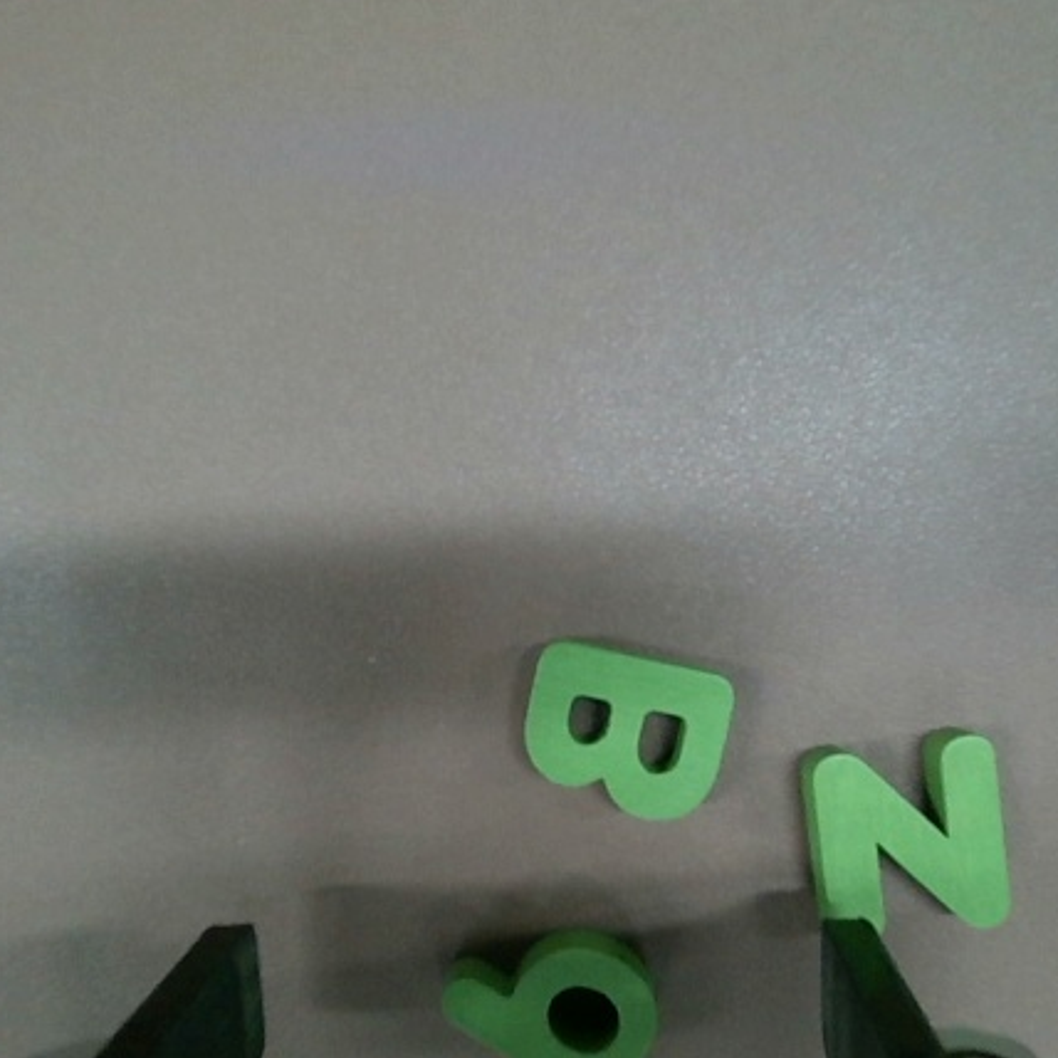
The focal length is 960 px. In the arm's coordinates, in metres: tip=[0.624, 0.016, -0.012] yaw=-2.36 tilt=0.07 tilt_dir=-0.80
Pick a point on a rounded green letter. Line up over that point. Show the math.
Rounded green letter: pixel (557, 1012)
Going straight down, the gripper lands at: (543, 938)
Error right in the picture ≈ 0.002 m
Error up in the picture ≈ -0.011 m
Picture right, in the arm's axes = (cos(yaw), sin(yaw)) = (cos(-2.36), sin(-2.36)) = (-0.710, -0.704)
Picture up, in the arm's axes = (-sin(yaw), cos(yaw)) = (0.704, -0.710)
Move = error right · picture right + error up · picture up = 0.002 · (-0.710, -0.704) + (-0.011) · (0.704, -0.710) = (-0.009, 0.006) m
Goal = tip + move = (0.624, 0.016) + (-0.009, 0.006) = (0.615, 0.022) m
Length of the move = √((-0.009)² + 0.006²) = 0.011 m
Lined up before moving (within 0.02 m)? 0.011 < 0.02, so yes
